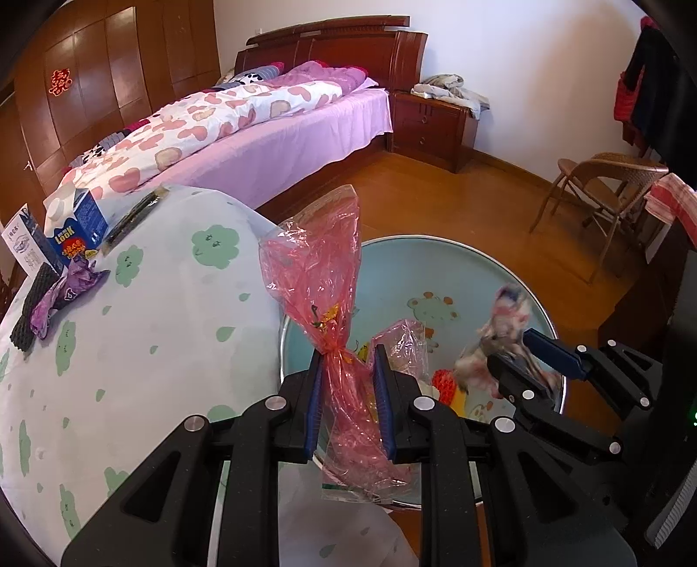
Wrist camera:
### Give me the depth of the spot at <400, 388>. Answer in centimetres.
8.7 cm

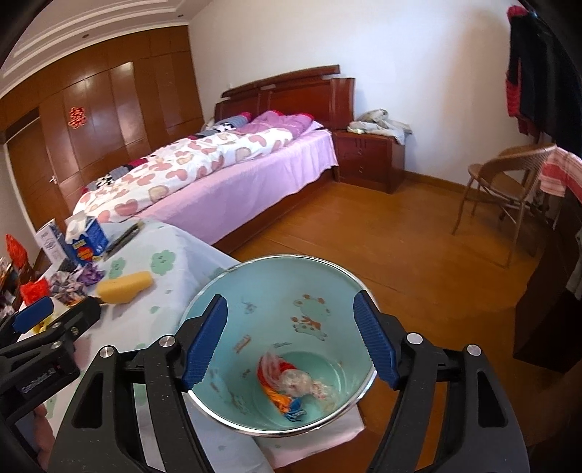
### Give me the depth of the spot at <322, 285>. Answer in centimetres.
29.6 cm

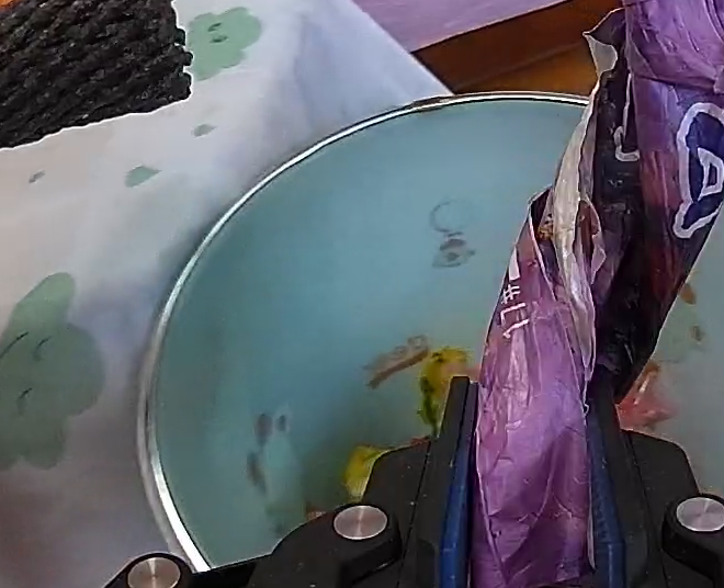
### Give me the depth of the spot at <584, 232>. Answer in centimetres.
10.7 cm

